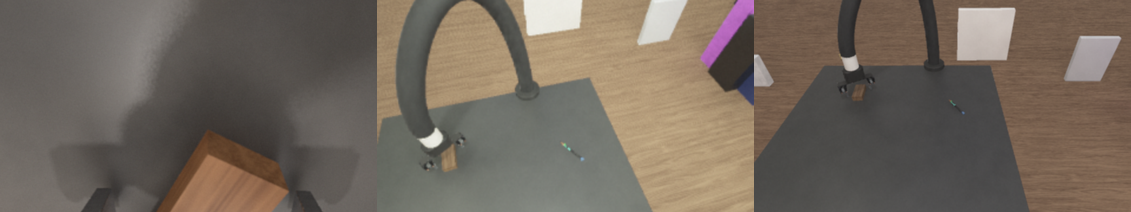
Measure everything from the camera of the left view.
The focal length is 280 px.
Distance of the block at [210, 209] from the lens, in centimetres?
That's 11.0 centimetres.
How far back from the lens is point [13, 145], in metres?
0.125 metres, roughly.
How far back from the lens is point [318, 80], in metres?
I'd estimate 0.104 metres.
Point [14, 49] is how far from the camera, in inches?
Roughly 4.2 inches from the viewpoint.
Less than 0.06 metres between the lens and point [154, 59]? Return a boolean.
false
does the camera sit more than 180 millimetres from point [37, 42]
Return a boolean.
false
